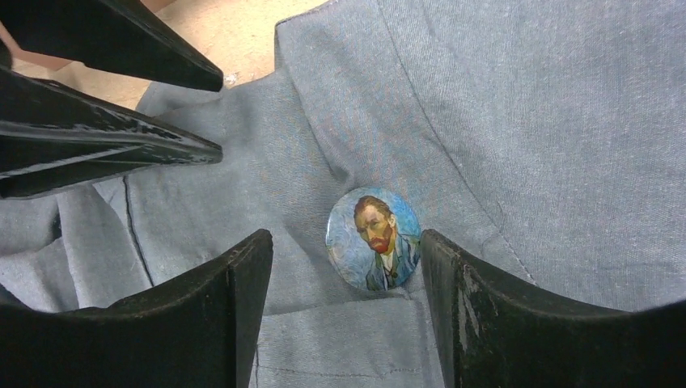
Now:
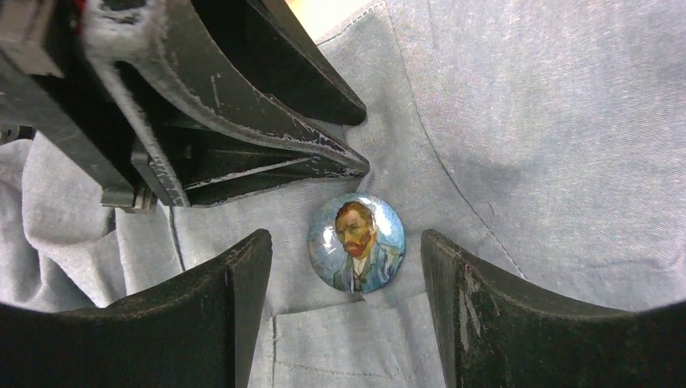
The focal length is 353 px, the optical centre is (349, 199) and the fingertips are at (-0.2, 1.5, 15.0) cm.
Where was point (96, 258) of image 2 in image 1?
[40, 269]
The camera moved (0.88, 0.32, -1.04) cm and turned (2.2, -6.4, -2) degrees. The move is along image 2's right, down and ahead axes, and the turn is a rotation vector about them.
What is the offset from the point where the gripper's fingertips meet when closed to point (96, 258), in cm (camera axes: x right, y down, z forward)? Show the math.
Same point in image 1: (40, 269)
Lens distortion: small
Corrected for the turn = (40, 269) rotated by (-2.2, 6.4, 2) degrees = (100, 267)
Parallax in y = 267 - 258 = 9 px, too small to triangulate
Depth by eye ≈ 18.7 cm
Right of the camera ≈ -13.6 cm
Down from the camera ≈ 3.1 cm
From the fingertips = (right, down, depth) - fingertips = (-13.6, 3.1, 18.7) - (-0.2, 1.5, 15.0) = (-13.4, 1.6, 3.7) cm
Between the fingers? no
